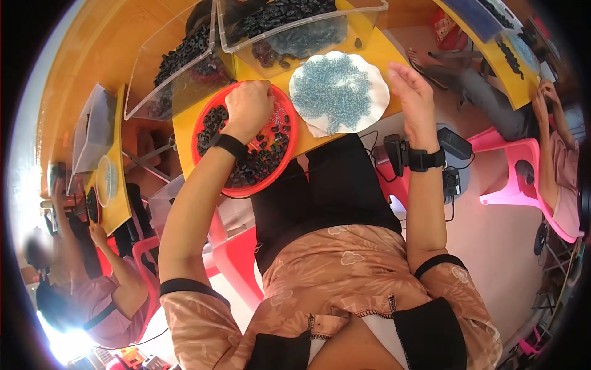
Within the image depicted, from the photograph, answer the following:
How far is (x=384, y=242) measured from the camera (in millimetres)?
319

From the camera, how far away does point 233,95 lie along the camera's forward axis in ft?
0.896

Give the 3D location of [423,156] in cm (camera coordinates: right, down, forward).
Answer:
(17.6, -4.5, 23.1)

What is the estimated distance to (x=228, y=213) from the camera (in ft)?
2.968

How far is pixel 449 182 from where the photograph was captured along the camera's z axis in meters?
0.425

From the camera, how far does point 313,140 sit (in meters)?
0.357

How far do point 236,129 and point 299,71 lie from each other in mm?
186

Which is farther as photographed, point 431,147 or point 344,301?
point 431,147

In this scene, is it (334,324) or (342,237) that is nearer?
(334,324)

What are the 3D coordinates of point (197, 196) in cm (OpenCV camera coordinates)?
(-13.1, 1.1, 21.8)

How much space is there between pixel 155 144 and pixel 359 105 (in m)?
1.241

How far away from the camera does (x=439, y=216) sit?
0.819 ft

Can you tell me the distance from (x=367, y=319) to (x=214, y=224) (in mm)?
654

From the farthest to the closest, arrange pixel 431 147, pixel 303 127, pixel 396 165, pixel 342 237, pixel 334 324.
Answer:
pixel 303 127
pixel 342 237
pixel 396 165
pixel 431 147
pixel 334 324

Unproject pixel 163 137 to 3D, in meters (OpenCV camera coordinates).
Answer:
(-0.904, -0.330, 0.989)

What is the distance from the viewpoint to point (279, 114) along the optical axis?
0.358m

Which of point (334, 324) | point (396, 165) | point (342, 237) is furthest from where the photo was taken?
point (342, 237)

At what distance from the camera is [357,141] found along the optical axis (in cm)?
44.3

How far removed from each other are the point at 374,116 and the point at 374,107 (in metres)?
0.020

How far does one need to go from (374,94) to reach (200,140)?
37.3 cm

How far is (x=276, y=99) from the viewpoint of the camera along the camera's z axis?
1.165ft

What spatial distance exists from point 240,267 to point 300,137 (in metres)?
0.322
